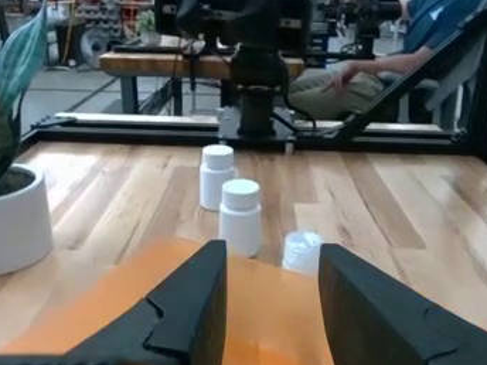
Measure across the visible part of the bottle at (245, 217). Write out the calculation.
Real span ≈ 4.0 cm
Edges: (220, 217), (261, 217)
Span in the image = 261 - 220 = 41 px
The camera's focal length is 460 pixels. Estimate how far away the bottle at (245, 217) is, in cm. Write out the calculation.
Distance = focal length × real span / span in the image = 460 × 4.0 / 41 = 44.9 cm
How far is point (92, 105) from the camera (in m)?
3.324
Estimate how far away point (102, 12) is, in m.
4.275
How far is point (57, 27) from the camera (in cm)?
441.6
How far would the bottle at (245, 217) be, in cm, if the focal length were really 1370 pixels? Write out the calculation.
Distance = focal length × real span / span in the image = 1370 × 4.0 / 41 = 133.7 cm
